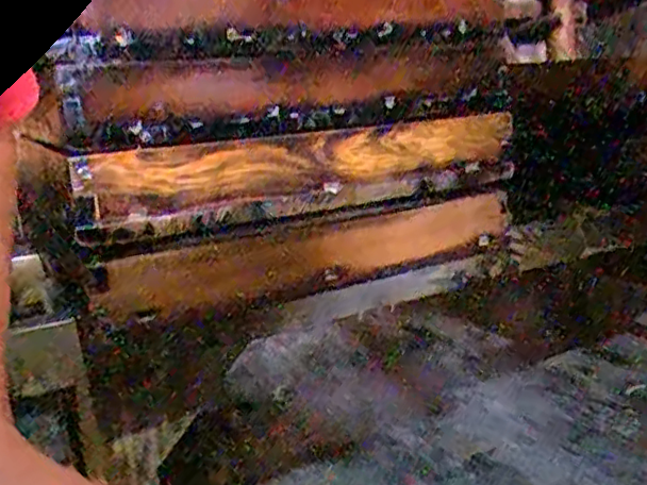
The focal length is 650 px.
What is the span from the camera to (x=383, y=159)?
0.756 m

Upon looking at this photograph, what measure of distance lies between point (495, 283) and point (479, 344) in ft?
0.350

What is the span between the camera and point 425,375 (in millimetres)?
1021

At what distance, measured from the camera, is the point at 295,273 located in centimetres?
74.9

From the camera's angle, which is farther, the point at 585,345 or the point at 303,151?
the point at 585,345

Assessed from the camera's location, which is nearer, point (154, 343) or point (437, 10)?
point (154, 343)

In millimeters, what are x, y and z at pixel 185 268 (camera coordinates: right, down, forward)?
(-143, 27, 676)

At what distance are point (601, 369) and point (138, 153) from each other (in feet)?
2.351

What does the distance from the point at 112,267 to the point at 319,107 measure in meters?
0.279

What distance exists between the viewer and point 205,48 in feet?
2.155

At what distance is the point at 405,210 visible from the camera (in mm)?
794

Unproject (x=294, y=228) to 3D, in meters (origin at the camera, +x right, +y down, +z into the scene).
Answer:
(-0.033, -0.016, 0.733)

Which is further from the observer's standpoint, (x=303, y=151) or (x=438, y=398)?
(x=438, y=398)

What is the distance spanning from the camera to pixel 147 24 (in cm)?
62.2

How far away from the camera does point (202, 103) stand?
66.9 cm

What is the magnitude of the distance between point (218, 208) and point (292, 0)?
0.228 meters

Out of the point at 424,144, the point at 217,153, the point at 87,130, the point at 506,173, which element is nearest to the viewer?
the point at 87,130

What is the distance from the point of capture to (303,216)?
735mm

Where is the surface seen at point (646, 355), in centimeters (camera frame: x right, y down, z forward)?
(45.5, 16.0, 91.9)

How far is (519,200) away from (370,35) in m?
0.320

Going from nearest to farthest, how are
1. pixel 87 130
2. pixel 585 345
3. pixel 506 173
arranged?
pixel 87 130 < pixel 506 173 < pixel 585 345

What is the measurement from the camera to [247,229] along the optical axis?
70.3cm

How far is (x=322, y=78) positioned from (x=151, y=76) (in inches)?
7.28
